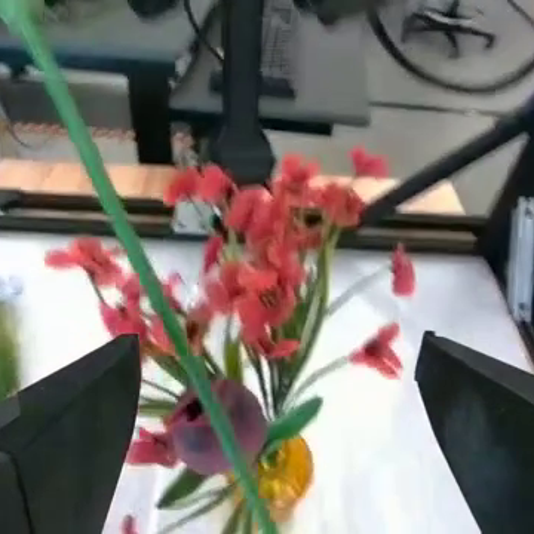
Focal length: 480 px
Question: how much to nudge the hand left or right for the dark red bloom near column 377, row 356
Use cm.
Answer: 6.5 cm right, approximately.

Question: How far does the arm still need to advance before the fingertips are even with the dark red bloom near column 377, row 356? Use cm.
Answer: Around 13.4 cm to go.

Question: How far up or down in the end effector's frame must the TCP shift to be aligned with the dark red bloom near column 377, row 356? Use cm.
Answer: Move the gripper 7.8 cm down.

